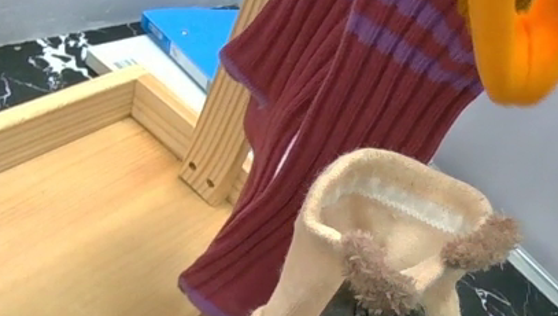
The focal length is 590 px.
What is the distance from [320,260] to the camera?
0.131 metres

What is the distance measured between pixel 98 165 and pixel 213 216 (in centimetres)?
10.5

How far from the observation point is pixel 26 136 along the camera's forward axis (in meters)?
0.507

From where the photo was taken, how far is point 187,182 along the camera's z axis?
0.552m

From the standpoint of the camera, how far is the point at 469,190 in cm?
14.4

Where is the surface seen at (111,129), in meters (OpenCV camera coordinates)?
(-0.147, -0.023, 0.575)

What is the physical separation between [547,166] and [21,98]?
523 millimetres

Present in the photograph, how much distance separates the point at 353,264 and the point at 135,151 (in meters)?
0.466

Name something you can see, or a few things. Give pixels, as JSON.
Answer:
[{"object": "maroon sock", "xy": [350, 69]}]

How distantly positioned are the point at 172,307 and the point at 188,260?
0.046 meters

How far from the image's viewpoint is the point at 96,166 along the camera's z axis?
0.540 metres

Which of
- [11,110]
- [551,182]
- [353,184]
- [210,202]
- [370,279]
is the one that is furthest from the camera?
[551,182]

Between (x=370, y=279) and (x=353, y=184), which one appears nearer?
(x=370, y=279)

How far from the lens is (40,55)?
2.059 feet

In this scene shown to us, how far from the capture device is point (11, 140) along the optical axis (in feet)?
1.633

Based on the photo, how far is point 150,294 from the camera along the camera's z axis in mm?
468

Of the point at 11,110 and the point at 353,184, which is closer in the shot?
the point at 353,184

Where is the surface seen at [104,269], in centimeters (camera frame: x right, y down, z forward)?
(-12.9, 8.6, 47.2)
